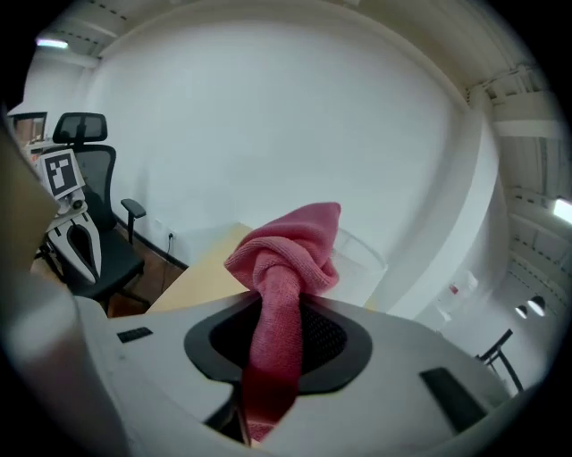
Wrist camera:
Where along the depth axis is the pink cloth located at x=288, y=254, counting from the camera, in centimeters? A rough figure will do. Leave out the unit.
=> 10
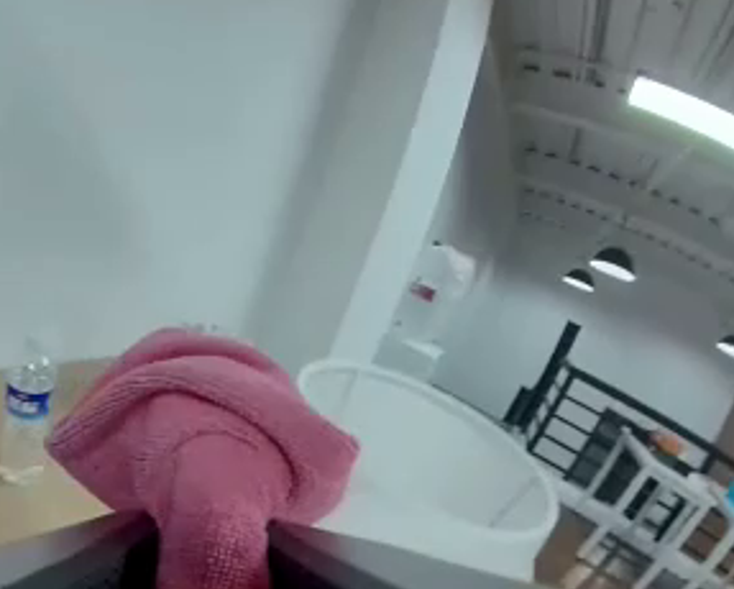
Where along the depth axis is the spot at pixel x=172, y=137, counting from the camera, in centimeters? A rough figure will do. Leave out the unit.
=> 75
